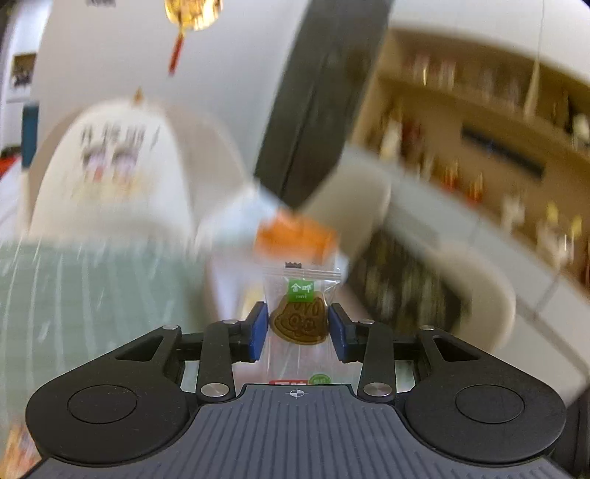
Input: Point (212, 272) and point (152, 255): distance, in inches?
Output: Estimated: 6.5 inches.
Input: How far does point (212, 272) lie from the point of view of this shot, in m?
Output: The depth is 0.365 meters.
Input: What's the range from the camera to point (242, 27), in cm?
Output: The depth is 143.5 centimeters.
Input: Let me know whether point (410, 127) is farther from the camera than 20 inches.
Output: yes
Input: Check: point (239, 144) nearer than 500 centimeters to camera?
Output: yes
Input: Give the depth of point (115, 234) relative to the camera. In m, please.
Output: About 0.433 meters from the camera.
